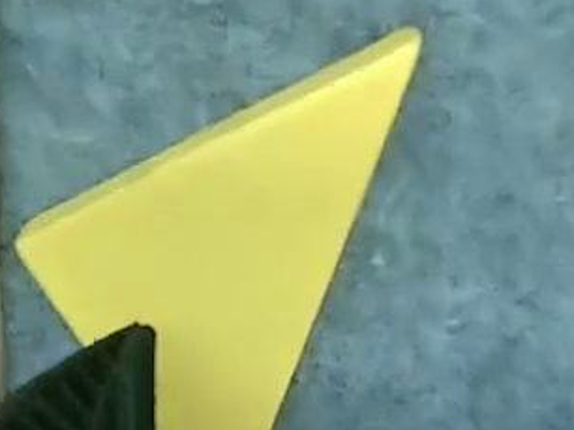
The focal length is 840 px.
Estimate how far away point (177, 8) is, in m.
0.12
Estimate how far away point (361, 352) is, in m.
0.14
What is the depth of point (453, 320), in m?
0.14
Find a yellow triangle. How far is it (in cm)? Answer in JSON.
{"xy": [214, 239], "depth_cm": 12.7}
